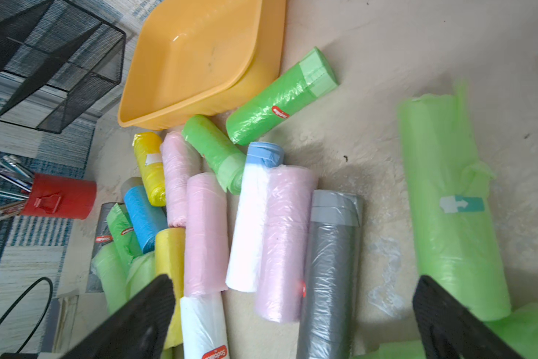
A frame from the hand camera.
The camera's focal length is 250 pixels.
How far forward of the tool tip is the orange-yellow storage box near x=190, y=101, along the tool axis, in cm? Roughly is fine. Estimated 26 cm.
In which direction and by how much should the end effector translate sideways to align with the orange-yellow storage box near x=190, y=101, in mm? Maybe 142 mm to the left.
